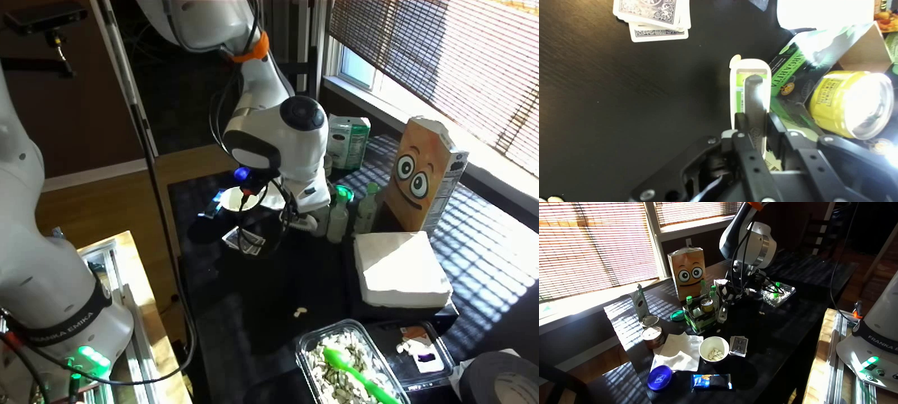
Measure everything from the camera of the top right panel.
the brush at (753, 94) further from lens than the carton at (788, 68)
nope
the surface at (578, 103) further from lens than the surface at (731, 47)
nope
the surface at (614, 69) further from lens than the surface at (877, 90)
yep
